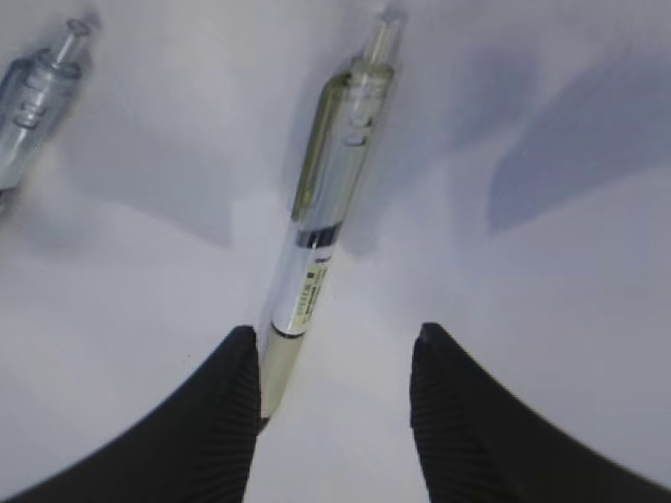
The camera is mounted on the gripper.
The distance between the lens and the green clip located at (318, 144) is 133 millimetres.
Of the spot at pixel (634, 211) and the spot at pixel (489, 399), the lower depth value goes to the spot at pixel (489, 399).
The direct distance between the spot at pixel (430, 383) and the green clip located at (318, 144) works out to 66 millimetres.
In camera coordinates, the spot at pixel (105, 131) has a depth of 145 millimetres.
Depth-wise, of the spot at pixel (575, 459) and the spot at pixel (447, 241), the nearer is the spot at pixel (575, 459).
